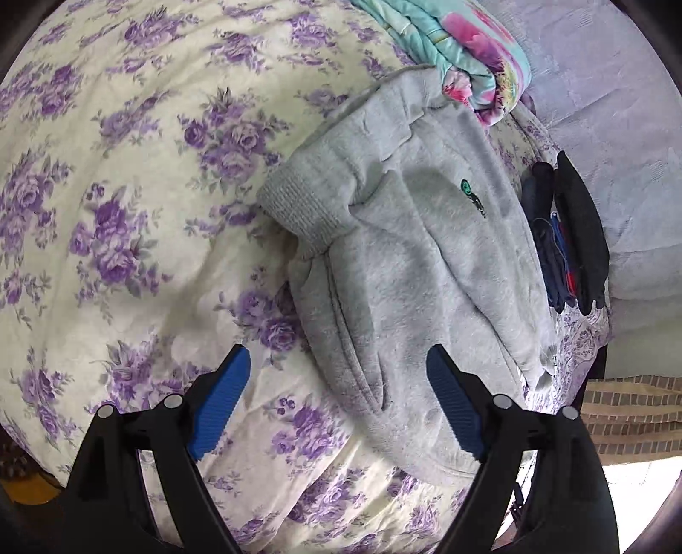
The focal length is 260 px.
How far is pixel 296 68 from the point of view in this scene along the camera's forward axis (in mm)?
160

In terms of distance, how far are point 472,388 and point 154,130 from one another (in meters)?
0.200

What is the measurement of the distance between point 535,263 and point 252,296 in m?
0.423

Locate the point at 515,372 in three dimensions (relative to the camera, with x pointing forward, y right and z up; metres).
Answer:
(0.309, 0.266, -0.138)

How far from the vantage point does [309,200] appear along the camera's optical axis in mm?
116

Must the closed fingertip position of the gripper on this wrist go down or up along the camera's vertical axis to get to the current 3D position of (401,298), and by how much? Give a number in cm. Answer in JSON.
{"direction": "up", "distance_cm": 2.5}

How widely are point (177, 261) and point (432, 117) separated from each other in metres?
0.242

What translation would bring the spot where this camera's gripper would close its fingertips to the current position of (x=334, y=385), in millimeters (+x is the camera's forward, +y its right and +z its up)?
(7, -2, -24)

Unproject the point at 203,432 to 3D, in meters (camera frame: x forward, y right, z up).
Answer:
(0.063, -0.041, -0.047)

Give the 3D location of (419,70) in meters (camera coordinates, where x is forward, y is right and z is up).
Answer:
(0.164, 0.071, 0.182)

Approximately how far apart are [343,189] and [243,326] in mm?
88

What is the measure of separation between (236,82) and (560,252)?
505 mm

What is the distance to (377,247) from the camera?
133mm

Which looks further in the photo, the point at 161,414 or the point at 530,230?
the point at 530,230

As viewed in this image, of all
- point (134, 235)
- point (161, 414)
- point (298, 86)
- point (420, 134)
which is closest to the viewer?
point (161, 414)

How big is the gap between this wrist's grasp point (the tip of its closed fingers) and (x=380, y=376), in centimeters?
2.9

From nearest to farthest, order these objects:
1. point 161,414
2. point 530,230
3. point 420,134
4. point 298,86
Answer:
point 161,414 < point 298,86 < point 420,134 < point 530,230

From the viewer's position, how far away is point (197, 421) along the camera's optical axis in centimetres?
6.3

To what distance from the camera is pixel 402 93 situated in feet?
0.540

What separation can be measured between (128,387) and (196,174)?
0.121m

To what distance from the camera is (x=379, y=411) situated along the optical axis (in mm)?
142

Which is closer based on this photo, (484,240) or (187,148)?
(187,148)

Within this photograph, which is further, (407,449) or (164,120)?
(407,449)

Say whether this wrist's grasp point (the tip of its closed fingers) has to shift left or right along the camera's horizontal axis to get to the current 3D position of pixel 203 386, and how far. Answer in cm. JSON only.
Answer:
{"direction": "left", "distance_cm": 4.7}

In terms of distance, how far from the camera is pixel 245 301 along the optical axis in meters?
0.134

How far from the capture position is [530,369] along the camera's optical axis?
35.3cm

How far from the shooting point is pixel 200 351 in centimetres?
11.8
